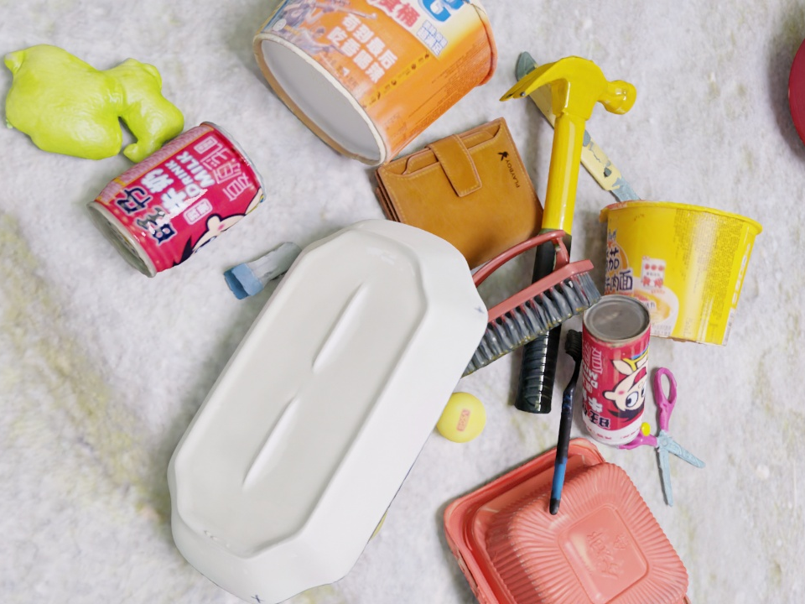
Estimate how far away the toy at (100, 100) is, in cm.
50.4
